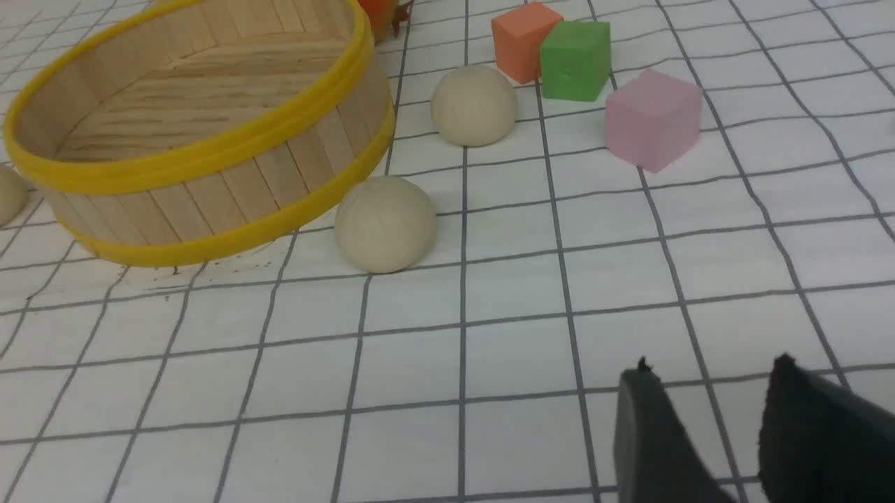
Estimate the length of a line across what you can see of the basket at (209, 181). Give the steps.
True span ≈ 20.0 cm
Edge pixels: (32, 182), (381, 67)
Apparent span = √((381 − 32)² + (182 − 67)²) = 367 px
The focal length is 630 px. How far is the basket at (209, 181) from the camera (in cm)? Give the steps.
Depth = focal length × true span / apparent span = 630 × 20.0 / 367 = 34.3 cm
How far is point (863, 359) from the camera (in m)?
0.234
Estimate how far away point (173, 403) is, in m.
0.289
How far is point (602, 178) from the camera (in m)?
0.335
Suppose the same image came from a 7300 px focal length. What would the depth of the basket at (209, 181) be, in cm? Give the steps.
Depth = focal length × true span / apparent span = 7300 × 20.0 / 367 = 397.8 cm
